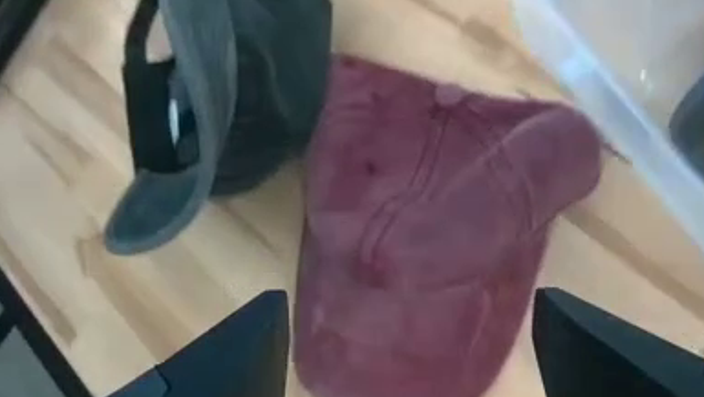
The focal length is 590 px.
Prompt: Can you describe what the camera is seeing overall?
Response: Two fabric caps, one maroon and one dark grey, lie on a light wooden surface with a striped grain. Part of a clear plastic container shows at the upper right, and dark gripper fingers reach in from the bottom. The picture is a little blurry.

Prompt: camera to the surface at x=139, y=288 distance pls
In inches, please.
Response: 18.0 inches.

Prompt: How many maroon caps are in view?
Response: One

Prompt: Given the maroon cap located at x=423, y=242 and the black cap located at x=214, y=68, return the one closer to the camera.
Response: The black cap.

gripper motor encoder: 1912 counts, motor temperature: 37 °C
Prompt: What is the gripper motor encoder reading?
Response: 1912 counts

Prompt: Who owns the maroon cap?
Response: The photo can't show that.

